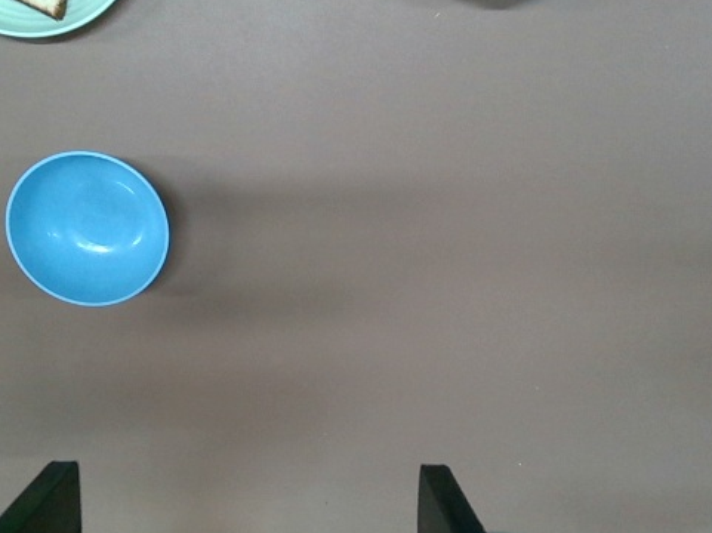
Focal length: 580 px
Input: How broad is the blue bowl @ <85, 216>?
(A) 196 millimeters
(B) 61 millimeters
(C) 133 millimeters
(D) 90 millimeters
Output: (C)
